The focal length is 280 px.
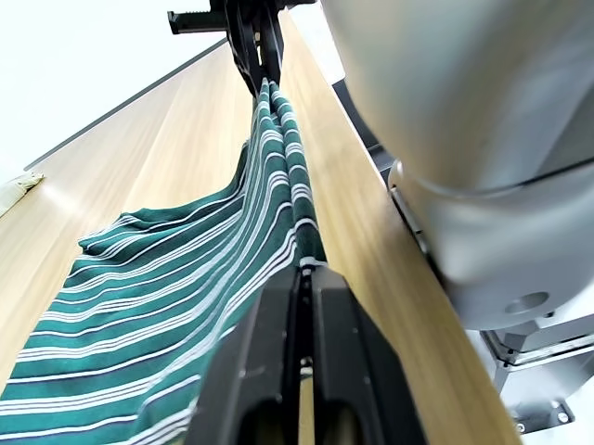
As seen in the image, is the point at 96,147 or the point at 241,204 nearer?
the point at 241,204

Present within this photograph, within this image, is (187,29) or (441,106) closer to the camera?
(441,106)

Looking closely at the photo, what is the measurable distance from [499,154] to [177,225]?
234 mm

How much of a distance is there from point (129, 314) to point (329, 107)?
0.828 ft

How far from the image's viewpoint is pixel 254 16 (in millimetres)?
216

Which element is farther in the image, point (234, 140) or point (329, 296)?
point (234, 140)

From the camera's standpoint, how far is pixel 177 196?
322 millimetres

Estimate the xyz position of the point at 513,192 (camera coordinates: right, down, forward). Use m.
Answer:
(0.084, -0.019, 0.112)

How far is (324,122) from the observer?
26.6cm

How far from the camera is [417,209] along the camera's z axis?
14.8 centimetres

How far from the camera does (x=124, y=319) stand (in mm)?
200

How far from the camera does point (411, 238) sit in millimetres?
157

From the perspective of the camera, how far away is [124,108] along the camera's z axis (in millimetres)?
718

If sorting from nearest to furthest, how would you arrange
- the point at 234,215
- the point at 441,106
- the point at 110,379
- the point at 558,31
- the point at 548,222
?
the point at 558,31
the point at 441,106
the point at 548,222
the point at 110,379
the point at 234,215

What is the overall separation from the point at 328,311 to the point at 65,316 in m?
0.256

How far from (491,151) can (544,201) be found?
38 millimetres

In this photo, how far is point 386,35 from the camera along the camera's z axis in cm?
8.5

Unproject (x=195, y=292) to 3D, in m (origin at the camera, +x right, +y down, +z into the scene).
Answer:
(-0.071, 0.035, 0.189)

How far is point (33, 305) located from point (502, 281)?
16.87 inches

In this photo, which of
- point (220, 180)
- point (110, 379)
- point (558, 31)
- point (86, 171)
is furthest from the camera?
point (86, 171)

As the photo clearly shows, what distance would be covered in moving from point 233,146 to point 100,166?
0.326 m

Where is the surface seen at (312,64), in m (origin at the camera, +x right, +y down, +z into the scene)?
(0.015, -0.228, 0.363)

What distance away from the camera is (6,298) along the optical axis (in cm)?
34.2
